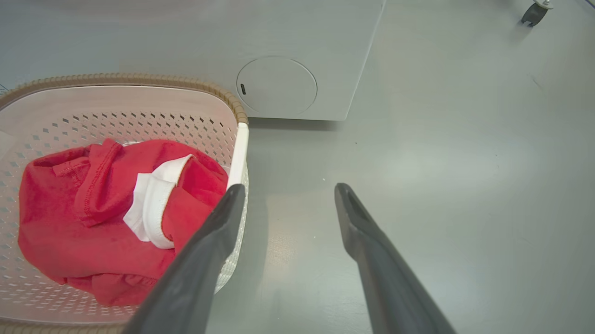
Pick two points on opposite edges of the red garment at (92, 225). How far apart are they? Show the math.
True size ~ 18.8 cm
Opposite edges: (54, 280), (153, 140)
Size in the image = sqrt((153 - 54)**2 + (280 - 140)**2) = 171 px
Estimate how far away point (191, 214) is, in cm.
21.7
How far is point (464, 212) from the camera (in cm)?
34.1
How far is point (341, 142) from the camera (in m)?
0.40
